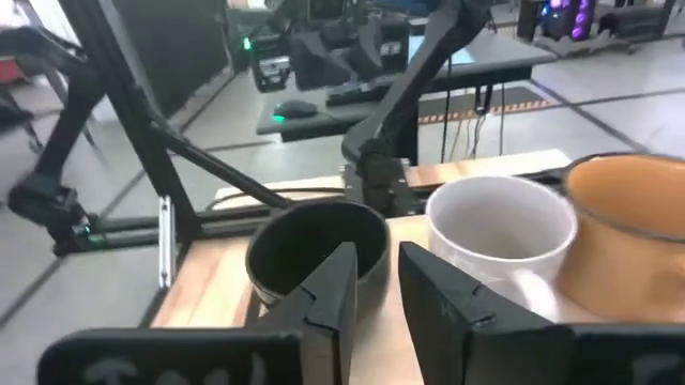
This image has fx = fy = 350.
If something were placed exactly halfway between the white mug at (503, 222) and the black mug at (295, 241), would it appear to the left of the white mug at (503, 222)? yes
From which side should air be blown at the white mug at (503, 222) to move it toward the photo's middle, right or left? right
